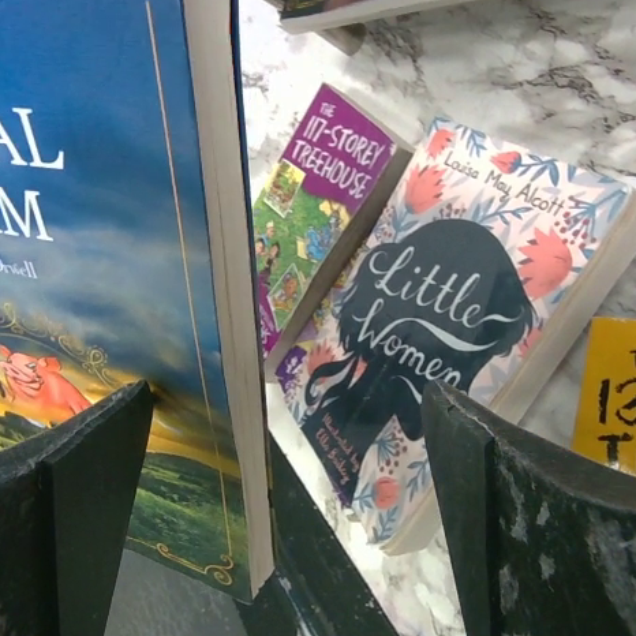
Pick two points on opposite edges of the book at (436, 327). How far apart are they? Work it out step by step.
Physical size ≈ 19.7 cm
Edges: (330, 479), (555, 158)
Apparent size = √((555 - 330)² + (479 - 158)²) = 392 px
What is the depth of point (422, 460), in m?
0.253
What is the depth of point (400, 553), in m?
0.263
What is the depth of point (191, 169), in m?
0.104
